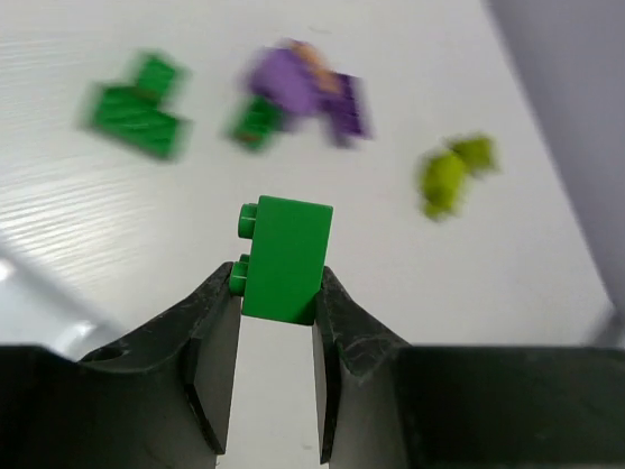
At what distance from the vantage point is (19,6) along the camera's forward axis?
275 mm

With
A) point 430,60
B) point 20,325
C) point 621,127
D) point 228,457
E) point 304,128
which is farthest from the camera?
point 621,127

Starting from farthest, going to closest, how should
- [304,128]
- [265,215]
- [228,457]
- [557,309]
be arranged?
[557,309], [304,128], [228,457], [265,215]

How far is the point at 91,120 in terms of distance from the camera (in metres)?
0.28

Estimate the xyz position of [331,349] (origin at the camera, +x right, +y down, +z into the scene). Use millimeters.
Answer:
(3, 21, 81)

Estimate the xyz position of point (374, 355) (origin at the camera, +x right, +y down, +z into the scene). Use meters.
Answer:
(0.010, 0.020, 0.075)

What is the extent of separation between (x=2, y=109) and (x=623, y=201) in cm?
80.7

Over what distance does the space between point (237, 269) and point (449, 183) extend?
1.260ft

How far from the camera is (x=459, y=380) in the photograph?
0.107ft

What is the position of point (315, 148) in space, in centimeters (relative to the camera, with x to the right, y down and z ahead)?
(0.3, -7.9, 40.6)

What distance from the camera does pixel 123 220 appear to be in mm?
288

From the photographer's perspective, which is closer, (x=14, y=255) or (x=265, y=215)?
(x=265, y=215)

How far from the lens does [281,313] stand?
0.381ft

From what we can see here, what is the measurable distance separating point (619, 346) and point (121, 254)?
730mm

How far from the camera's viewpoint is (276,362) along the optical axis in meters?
0.33

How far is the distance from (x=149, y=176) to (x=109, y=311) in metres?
0.10

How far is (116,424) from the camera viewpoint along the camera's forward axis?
5.3 centimetres

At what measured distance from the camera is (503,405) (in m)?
0.03

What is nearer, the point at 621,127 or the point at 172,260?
the point at 172,260

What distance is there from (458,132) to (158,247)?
0.41 metres

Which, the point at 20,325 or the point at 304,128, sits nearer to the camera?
the point at 20,325

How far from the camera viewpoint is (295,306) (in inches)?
4.58

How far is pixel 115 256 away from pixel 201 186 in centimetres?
8.2
